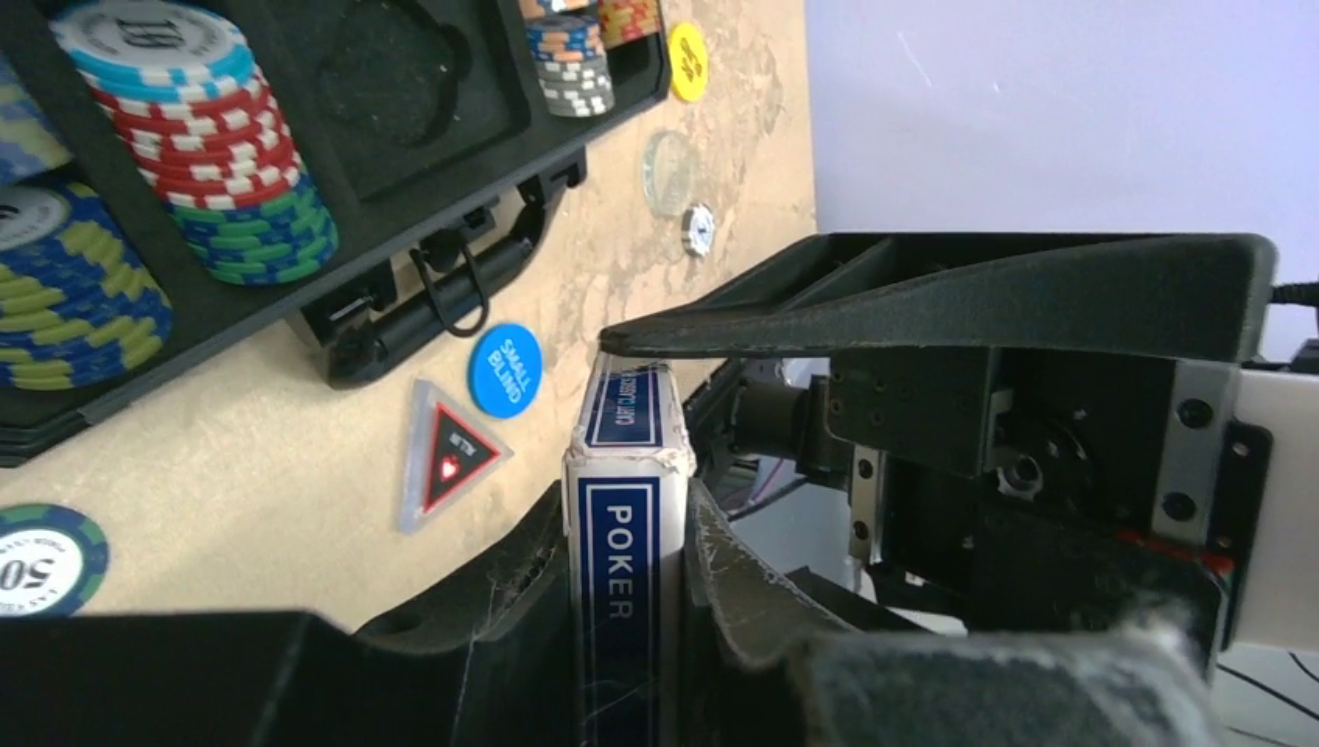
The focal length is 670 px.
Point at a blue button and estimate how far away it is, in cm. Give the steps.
Pixel: (506, 364)
Edge pixels: (505, 324), (505, 417)
Span in the image = 417 - 324 = 93 px
Actual span: about 5.0 cm
Depth = focal length * actual span / span in the image = 670 * 5.0 / 93 = 36.0 cm
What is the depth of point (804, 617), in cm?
6.9
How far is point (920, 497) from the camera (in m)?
0.20
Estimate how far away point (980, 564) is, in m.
0.17
